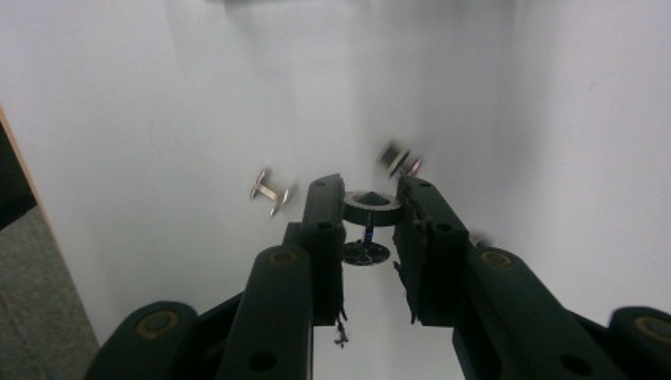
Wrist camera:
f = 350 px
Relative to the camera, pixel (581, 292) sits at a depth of 220 millimeters.
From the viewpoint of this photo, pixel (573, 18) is 161 millimeters away.
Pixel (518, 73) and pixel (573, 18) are 33 millimeters apart.
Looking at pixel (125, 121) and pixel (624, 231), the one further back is pixel (624, 231).
